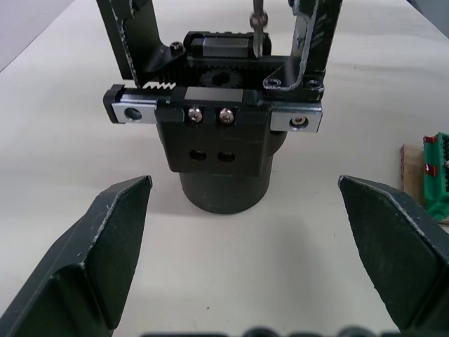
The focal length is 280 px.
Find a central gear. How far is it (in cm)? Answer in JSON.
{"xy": [215, 77], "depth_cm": 9.8}
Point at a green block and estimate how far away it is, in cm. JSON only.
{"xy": [437, 151], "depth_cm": 13.1}
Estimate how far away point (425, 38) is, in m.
0.219
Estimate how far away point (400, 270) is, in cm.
6.8
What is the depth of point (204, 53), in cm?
10.3
